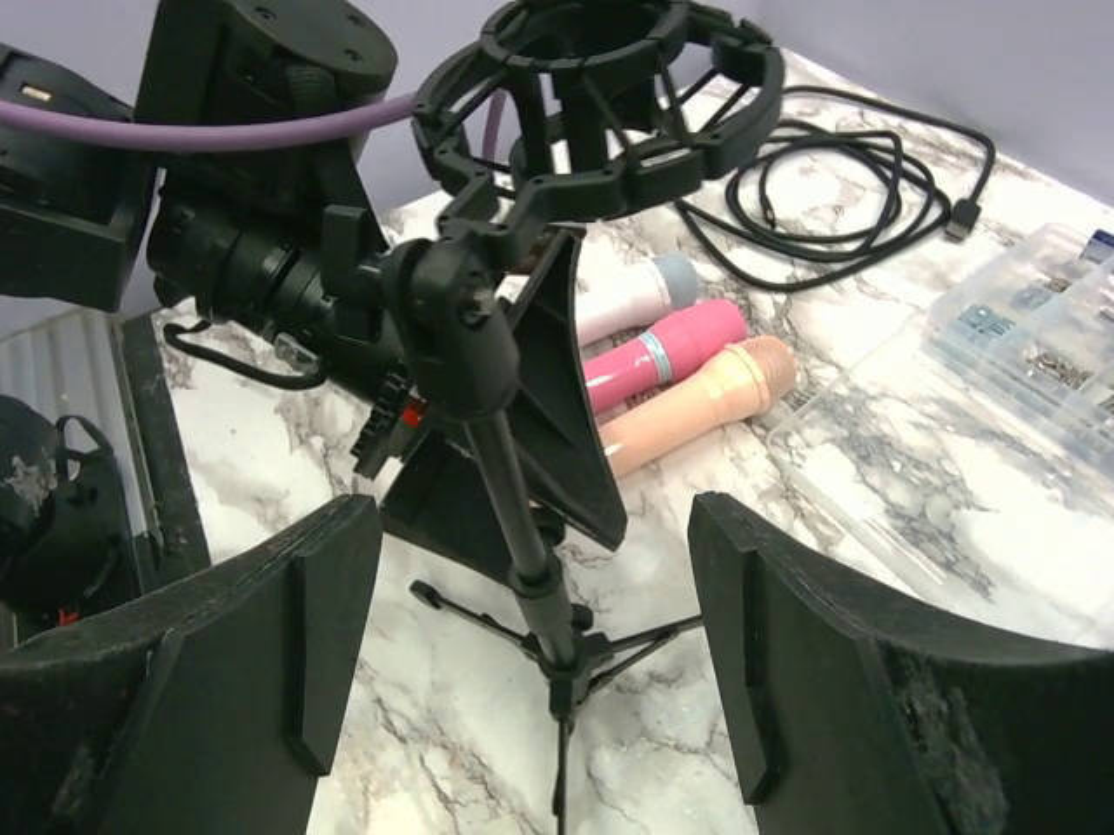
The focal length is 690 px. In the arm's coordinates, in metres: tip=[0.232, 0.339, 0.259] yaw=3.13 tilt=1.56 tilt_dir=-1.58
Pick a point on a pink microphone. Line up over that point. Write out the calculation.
Pink microphone: pixel (671, 352)
Where the gripper would land: (600, 772)
Error right in the picture ~ 0.059 m
Error up in the picture ~ 0.240 m
Picture right, in the arm's axes = (cos(yaw), sin(yaw)) = (cos(3.13), sin(3.13)) = (-1.000, 0.012)
Picture up, in the arm's axes = (-sin(yaw), cos(yaw)) = (-0.012, -1.000)
Move = error right * picture right + error up * picture up = 0.059 * (-1.000, 0.012) + 0.240 * (-0.012, -1.000) = (-0.062, -0.239) m
New position = tip + move = (0.232, 0.339) + (-0.062, -0.239) = (0.170, 0.100) m
Length of the move = sqrt((-0.062)**2 + (-0.239)**2) = 0.247 m
Lined up already (within 0.02 m)? 0.247 >= 0.02, so no
